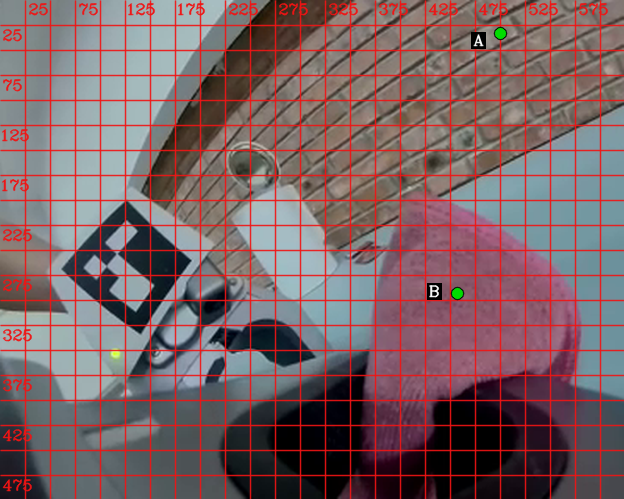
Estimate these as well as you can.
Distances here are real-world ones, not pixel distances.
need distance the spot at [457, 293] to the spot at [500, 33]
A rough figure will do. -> 23 inches
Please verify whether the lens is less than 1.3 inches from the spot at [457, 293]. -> no
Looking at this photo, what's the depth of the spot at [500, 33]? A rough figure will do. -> 12 inches
